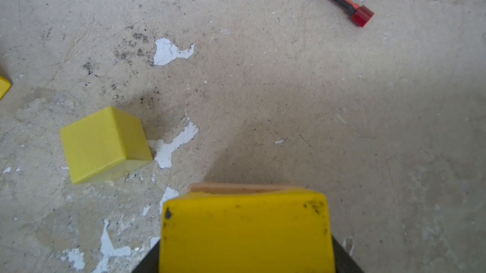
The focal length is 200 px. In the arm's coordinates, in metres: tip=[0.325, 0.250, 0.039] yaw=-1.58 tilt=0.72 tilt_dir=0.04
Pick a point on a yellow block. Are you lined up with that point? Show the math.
Yellow block: pixel (103, 141)
Where the gripper would land if lowered straight down: (243, 233)
Error right in the picture ≈ -0.073 m
Error up in the picture ≈ 0.041 m
Picture right, in the arm's axes = (cos(yaw), sin(yaw)) = (cos(-1.58), sin(-1.58)) = (-0.009, -1.000)
Picture up, in the arm's axes = (-sin(yaw), cos(yaw)) = (1.000, -0.009)
Move = error right · picture right + error up · picture up = -0.073 · (-0.009, -1.000) + 0.041 · (1.000, -0.009) = (0.042, 0.073) m
Goal = tip + move = (0.325, 0.250) + (0.042, 0.073) = (0.367, 0.323) m
Length of the move = √(0.042² + 0.073²) = 0.084 m
Lined up (within 0.02 m)? 0.084 ≥ 0.02, so no
